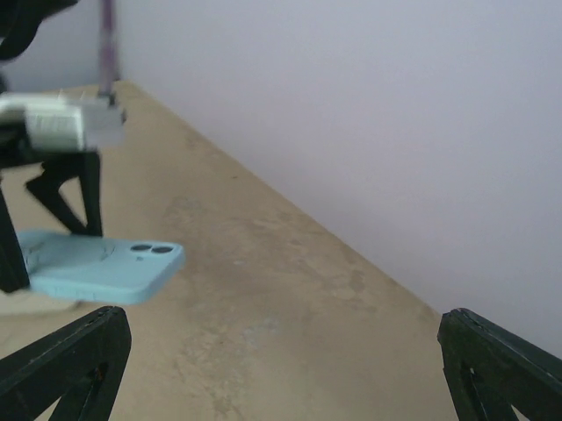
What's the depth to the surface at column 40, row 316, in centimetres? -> It's about 40.6 centimetres away.
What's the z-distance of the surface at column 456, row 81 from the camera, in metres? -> It's about 0.421 metres away.
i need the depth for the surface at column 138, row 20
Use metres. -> 0.774 metres from the camera.
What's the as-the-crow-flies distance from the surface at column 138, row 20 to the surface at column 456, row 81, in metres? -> That's roughly 0.701 metres.
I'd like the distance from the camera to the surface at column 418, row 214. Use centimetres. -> The depth is 52.3 centimetres.
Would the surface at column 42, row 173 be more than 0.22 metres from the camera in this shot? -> yes
